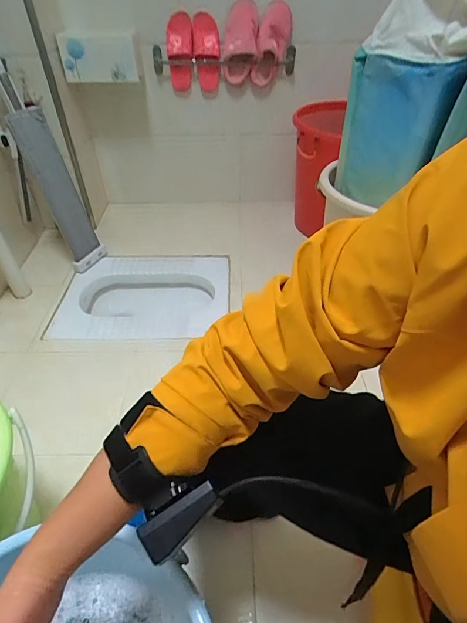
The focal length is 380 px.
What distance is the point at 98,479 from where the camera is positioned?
302 mm

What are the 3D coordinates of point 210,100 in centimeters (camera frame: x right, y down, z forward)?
(-7.7, -70.0, 124.4)

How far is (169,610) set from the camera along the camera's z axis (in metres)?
0.473

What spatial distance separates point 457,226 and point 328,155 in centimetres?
102.6

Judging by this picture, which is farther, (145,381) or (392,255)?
(145,381)

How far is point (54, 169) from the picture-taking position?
44.56 inches

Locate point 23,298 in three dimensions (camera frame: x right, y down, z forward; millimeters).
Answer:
(-662, -40, 1184)

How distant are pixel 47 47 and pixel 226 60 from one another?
526mm

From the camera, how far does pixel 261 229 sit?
5.046 feet

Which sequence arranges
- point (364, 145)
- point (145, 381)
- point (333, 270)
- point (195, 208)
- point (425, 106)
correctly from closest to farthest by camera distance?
point (333, 270)
point (425, 106)
point (364, 145)
point (145, 381)
point (195, 208)

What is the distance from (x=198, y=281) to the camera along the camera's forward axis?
1.306m

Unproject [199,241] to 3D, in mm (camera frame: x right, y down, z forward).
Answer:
(-134, -276, 1493)

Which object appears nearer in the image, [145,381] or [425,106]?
[425,106]

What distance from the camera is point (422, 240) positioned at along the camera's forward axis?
0.213 meters

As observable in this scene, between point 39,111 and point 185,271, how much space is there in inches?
23.83

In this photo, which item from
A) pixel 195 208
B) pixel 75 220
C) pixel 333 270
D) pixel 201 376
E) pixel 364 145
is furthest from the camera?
pixel 195 208

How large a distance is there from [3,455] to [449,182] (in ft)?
1.920

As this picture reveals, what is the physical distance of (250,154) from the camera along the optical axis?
142.3cm

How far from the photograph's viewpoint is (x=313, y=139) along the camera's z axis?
1.134m

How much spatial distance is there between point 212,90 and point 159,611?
1372 mm

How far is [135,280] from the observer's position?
4.240 feet

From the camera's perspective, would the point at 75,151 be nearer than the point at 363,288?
No

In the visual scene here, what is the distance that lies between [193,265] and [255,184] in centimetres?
48.1
